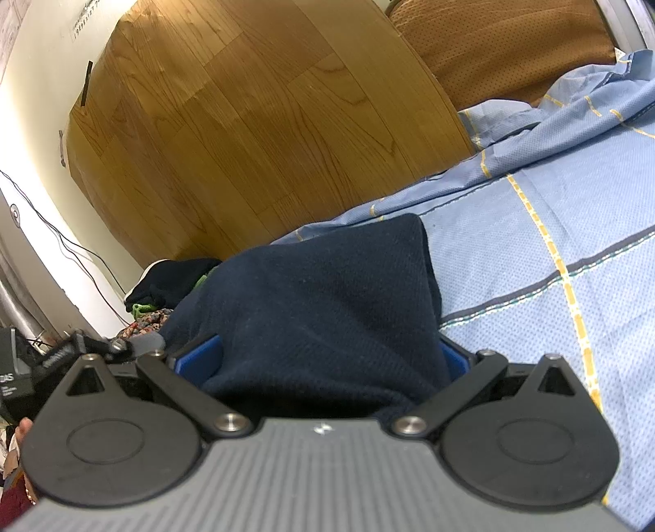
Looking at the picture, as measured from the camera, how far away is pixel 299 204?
1.674 ft

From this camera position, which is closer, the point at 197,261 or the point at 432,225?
the point at 432,225

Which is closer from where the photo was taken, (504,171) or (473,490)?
(473,490)

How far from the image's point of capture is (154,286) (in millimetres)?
537

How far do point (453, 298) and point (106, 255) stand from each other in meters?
0.90

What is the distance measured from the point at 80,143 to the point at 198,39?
1.460ft

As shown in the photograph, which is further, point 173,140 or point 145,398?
point 173,140

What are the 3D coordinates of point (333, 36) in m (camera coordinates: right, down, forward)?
(0.026, -0.329, 0.346)

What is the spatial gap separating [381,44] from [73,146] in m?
0.77

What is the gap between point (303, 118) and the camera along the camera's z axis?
42.9cm

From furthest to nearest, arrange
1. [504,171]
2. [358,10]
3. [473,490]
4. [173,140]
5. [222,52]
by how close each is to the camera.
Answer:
[173,140] > [222,52] > [358,10] > [504,171] > [473,490]

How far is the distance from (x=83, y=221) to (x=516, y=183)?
39.14 inches

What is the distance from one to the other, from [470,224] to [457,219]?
2.4cm

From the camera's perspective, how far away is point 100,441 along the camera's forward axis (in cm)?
4.2

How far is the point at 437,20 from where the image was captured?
288 millimetres

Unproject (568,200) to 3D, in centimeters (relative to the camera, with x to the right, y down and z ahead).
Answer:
(19.0, -4.8, 16.6)

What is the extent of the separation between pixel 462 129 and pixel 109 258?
914mm

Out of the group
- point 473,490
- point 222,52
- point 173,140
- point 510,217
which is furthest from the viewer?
point 173,140

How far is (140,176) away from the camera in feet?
1.87

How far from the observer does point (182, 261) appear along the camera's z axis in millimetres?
636

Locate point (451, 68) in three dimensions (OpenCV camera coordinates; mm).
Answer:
(188, -272, 323)

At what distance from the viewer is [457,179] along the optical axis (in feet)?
1.05

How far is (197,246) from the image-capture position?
62.4 cm
